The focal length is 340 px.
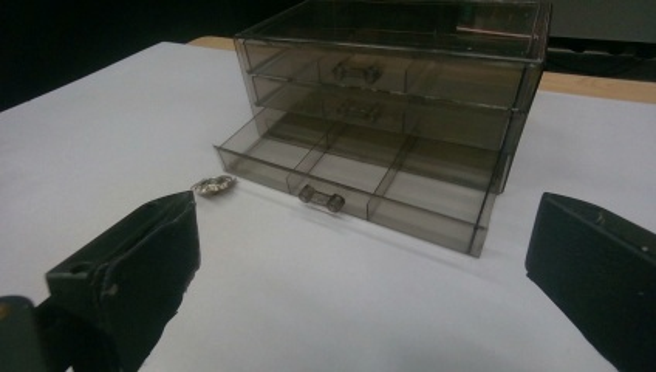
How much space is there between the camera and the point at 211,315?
0.685 feet

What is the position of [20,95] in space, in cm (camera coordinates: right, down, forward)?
(-54.2, -16.0, 59.1)

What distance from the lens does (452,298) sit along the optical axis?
20.1 cm

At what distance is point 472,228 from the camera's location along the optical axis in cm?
20.4

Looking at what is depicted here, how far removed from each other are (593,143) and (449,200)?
0.493ft

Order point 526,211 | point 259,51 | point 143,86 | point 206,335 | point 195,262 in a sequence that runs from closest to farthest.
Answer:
point 195,262 < point 206,335 < point 526,211 < point 259,51 < point 143,86

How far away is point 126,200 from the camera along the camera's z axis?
0.301 meters

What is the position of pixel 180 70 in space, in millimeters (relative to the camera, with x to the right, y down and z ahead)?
(-232, -182, 529)

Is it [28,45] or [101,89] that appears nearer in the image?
[101,89]

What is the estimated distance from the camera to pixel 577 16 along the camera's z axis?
112.9 centimetres

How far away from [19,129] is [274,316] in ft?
1.499

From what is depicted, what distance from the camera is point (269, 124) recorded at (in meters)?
0.341

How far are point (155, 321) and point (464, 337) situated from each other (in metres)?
0.169

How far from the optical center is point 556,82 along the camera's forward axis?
407 mm

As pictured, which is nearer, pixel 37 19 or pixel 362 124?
pixel 362 124

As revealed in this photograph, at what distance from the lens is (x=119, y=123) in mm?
415

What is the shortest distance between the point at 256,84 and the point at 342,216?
0.150 metres

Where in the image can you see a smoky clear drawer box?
[403, 86]
